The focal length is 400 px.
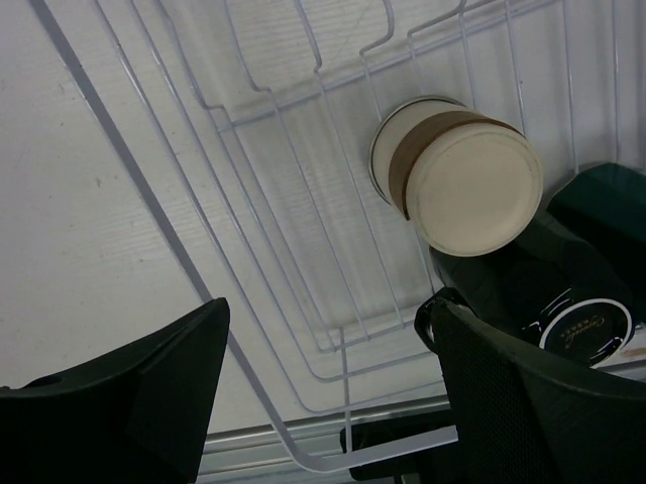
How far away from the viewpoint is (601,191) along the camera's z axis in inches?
9.90

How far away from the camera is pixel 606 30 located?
0.25m

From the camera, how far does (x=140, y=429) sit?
8.3cm

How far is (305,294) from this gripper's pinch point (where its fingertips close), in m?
0.19

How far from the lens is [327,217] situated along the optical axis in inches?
11.99

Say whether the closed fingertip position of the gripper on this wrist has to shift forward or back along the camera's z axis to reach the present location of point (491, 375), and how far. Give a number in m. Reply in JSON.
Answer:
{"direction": "back", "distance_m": 0.058}

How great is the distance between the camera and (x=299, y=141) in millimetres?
281

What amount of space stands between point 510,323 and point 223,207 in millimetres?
211

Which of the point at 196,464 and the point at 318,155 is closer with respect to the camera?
the point at 196,464

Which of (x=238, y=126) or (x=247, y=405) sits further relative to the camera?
(x=247, y=405)

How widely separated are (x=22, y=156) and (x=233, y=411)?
0.28 m

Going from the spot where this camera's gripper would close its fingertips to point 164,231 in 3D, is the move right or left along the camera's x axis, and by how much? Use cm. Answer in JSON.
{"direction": "left", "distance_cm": 7.7}

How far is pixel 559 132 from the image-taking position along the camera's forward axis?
27.7cm

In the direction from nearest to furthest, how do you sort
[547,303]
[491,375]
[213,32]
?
1. [491,375]
2. [547,303]
3. [213,32]

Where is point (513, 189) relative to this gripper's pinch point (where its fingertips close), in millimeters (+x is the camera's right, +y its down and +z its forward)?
(87, -46, 37)

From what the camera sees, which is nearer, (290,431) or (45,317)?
(45,317)

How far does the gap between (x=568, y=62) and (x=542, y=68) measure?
1.6 centimetres

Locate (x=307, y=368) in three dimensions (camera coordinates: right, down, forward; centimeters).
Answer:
(-2.2, 11.0, 36.2)

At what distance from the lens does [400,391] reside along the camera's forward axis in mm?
378

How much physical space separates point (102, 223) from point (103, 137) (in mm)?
67

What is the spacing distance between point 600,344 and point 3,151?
0.40 metres

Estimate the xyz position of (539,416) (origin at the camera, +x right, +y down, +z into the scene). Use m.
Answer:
(0.037, 0.030, 0.069)

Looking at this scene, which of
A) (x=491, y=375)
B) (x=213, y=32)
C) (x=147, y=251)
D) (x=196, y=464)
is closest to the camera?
(x=491, y=375)

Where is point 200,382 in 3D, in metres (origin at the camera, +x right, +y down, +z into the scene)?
(-0.039, 0.040, 0.118)

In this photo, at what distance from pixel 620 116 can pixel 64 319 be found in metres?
0.47

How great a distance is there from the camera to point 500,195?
0.613 ft

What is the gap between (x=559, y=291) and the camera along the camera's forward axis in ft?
0.61
